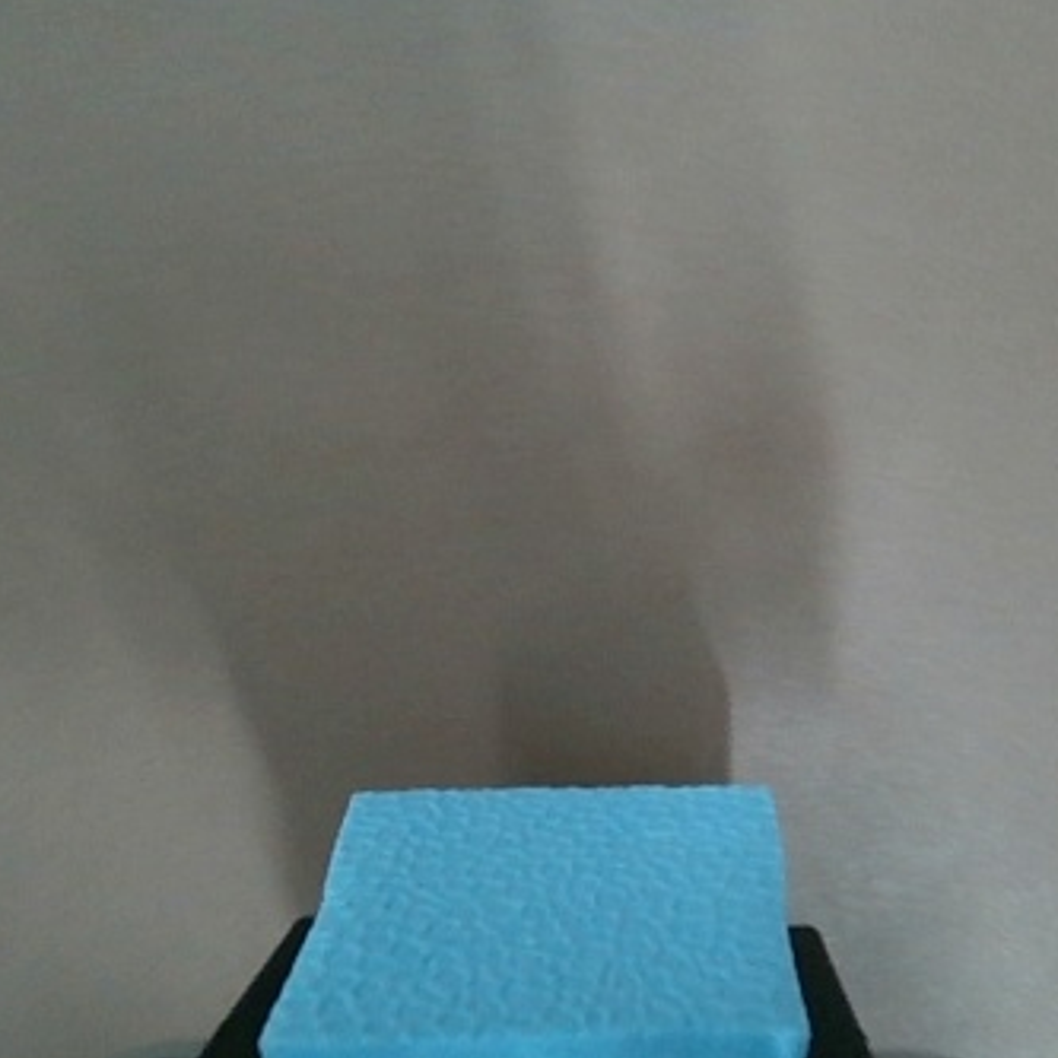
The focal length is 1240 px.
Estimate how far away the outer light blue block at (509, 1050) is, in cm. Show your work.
Physical span ≈ 5.5 cm
Edge pixels: (265, 1050), (805, 1050)
Apparent span = 805 - 265 = 540 px
Depth = focal length · physical span / apparent span = 1240 · 5.5 / 540 = 12.6 cm
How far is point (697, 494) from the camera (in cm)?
18.3
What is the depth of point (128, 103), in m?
0.168
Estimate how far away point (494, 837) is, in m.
0.164
